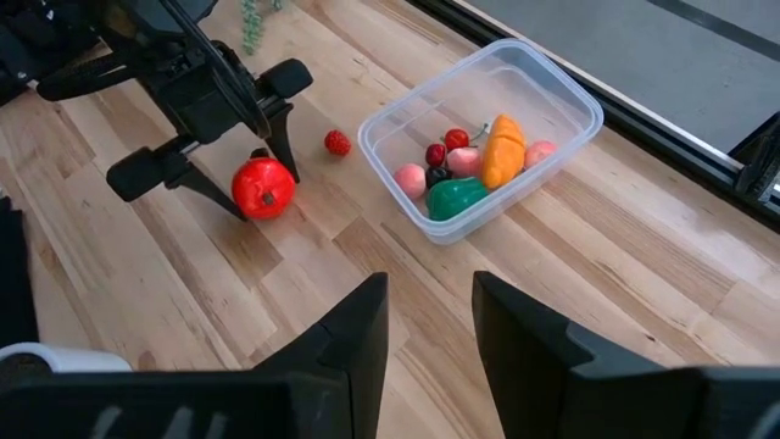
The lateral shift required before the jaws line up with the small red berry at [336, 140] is 0.07 m to the left.
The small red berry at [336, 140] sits 0.41 m from the camera.
